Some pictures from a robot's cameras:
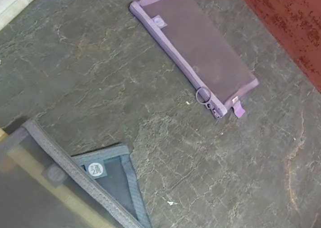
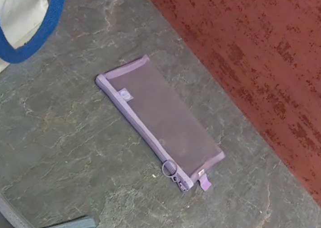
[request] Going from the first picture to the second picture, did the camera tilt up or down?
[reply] up
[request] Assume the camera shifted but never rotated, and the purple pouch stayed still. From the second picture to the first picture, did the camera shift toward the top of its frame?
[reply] no
